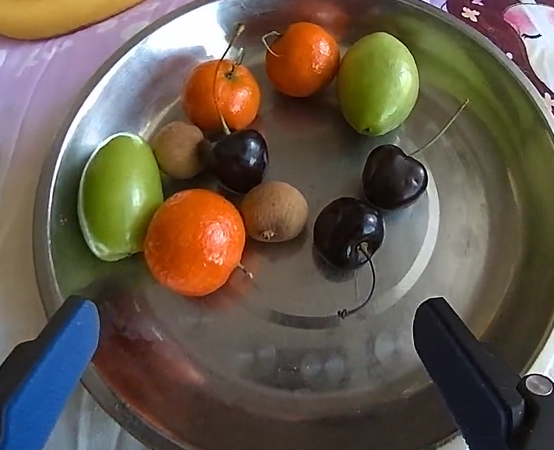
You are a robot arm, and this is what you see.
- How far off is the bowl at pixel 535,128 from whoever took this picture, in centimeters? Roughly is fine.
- 16 centimeters.
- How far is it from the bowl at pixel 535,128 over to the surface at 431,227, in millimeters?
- 71 millimeters.
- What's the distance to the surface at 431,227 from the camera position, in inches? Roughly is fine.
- 7 inches.
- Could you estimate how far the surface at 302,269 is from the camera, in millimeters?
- 171 millimeters.
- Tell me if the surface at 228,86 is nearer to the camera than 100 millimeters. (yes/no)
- No.
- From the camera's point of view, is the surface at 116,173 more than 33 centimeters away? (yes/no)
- No.
